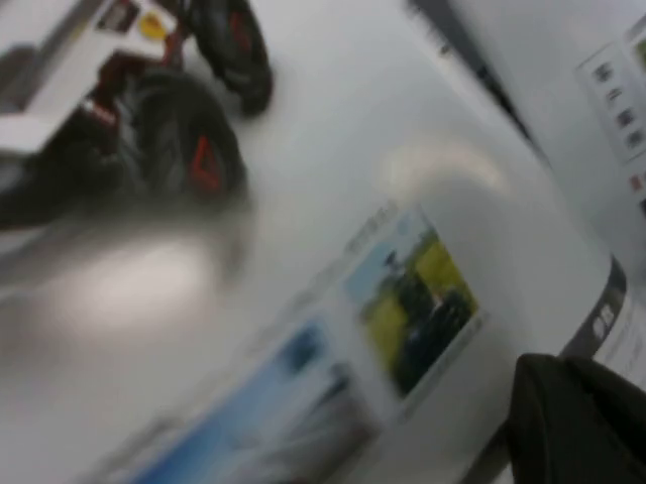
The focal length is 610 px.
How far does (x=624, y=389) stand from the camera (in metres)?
0.10

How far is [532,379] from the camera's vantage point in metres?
0.10

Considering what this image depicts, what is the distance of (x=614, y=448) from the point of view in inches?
3.12
